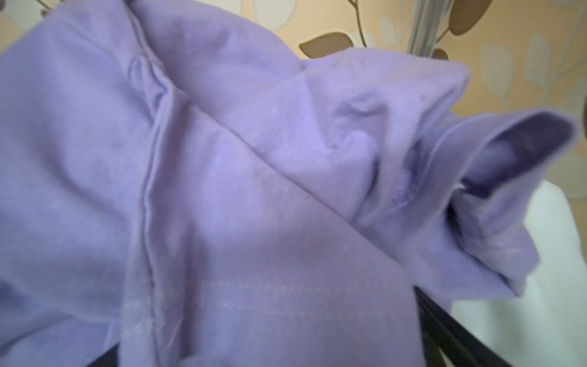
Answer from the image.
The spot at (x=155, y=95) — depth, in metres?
0.09 metres.
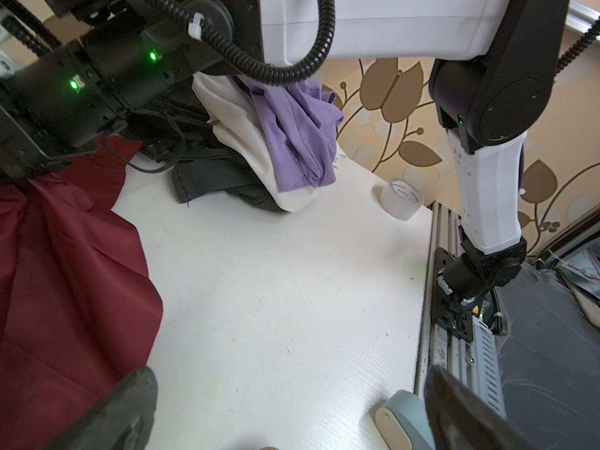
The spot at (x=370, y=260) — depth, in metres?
0.49 metres.
